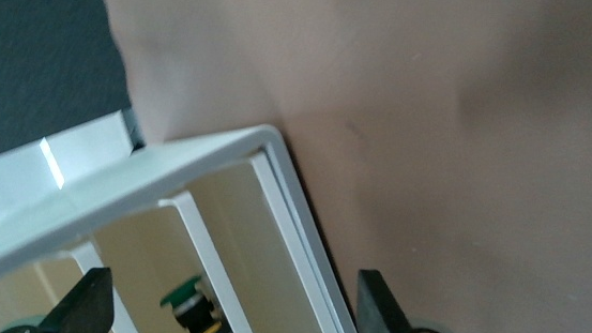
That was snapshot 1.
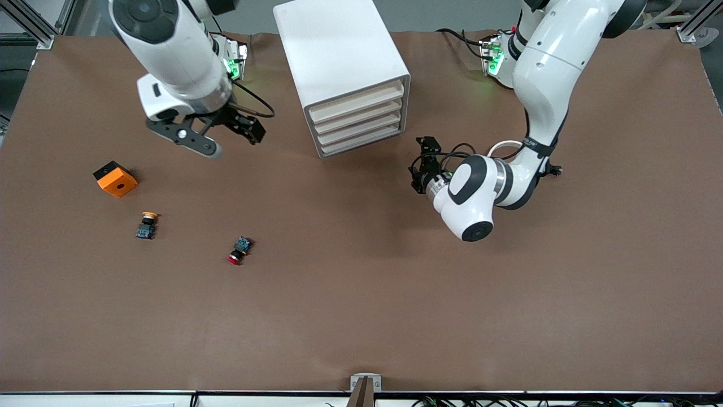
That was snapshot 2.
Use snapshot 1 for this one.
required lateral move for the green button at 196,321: Left
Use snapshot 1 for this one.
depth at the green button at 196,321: 32.9 cm
